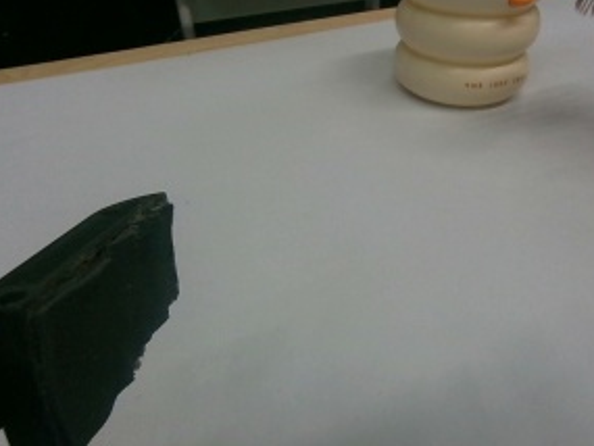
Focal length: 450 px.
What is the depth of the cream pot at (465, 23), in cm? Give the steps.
Real span: about 9.6 cm
Opposite edges: (396, 22), (538, 28)
Span in pixels = sqrt((538 - 396)^2 + (28 - 22)^2) = 142 px
Distance = focal length * real span / span in pixels = 450 * 9.6 / 142 = 30.4 cm
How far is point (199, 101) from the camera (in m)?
0.34
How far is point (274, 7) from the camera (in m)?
1.73
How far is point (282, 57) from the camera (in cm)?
40.6
